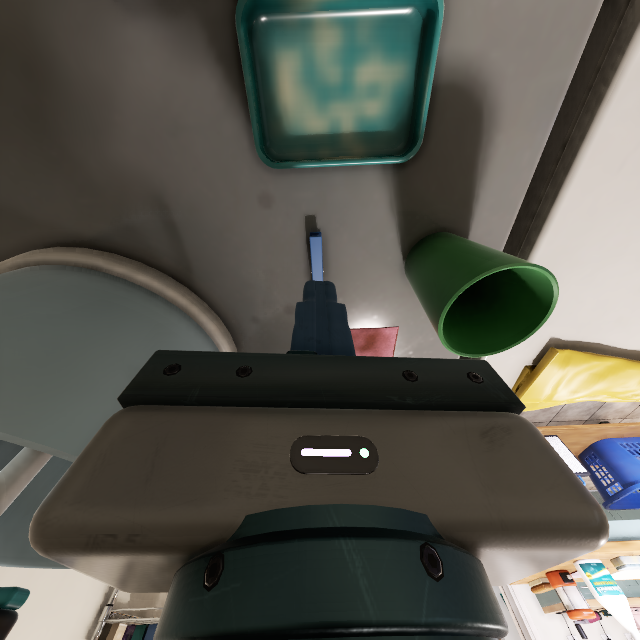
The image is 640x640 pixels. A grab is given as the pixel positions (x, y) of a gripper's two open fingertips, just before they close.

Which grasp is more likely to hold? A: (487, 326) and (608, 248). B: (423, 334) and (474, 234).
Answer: B

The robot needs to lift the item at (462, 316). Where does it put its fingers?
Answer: [[425, 331], [527, 247]]

